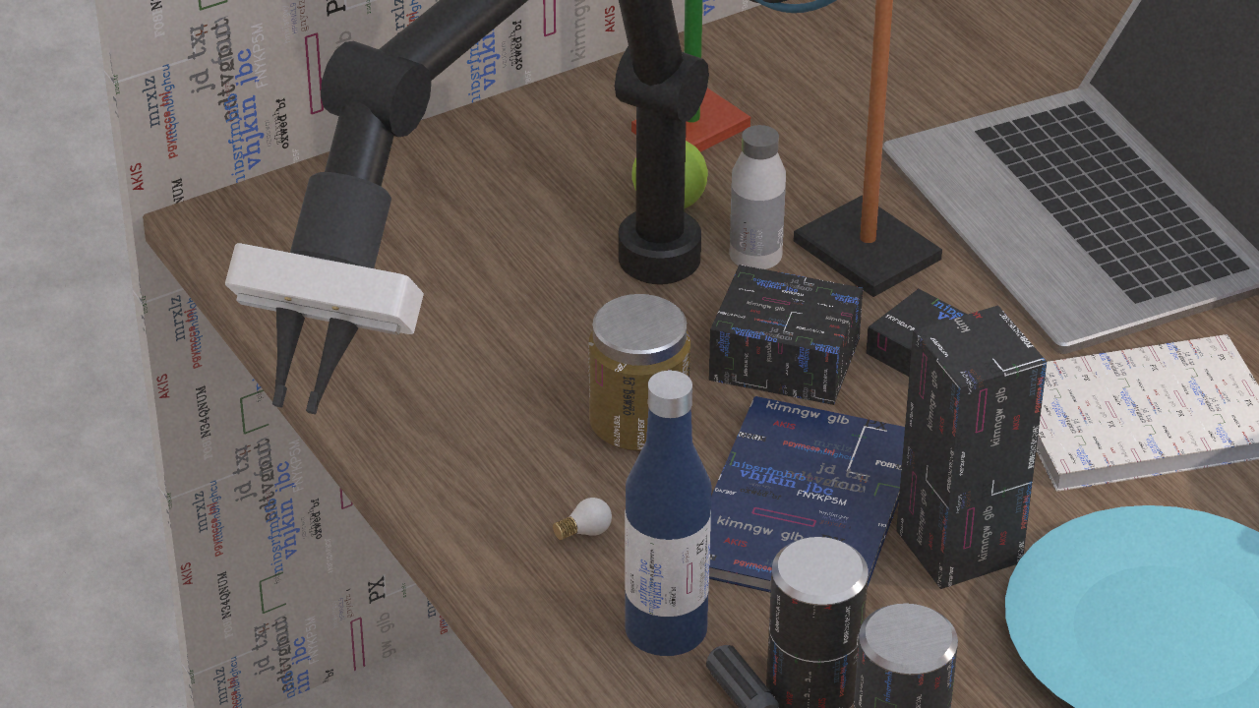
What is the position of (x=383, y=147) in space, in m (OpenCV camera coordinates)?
(-0.169, -0.142, 2.064)

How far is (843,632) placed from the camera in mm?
2063

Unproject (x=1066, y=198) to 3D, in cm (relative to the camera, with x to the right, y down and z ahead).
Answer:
(37.2, -13.3, 256.6)

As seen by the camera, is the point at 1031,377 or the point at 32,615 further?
the point at 32,615

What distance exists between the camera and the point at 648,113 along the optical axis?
239.9 centimetres

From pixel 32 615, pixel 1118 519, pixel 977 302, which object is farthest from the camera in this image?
pixel 32 615

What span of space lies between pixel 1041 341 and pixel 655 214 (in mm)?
329

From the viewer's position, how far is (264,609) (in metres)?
2.92

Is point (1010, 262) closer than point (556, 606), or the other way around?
point (556, 606)

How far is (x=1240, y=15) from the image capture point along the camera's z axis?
2.56m

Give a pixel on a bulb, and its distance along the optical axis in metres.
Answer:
(585, 519), 2.244 metres

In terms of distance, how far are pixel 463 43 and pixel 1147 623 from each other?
64.7cm

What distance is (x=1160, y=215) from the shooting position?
2.55 meters

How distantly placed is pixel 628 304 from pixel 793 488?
19.0 centimetres

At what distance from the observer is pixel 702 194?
2.59 m

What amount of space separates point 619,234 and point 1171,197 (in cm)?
47.7

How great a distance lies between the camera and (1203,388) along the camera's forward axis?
2367mm

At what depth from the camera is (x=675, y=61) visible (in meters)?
2.36
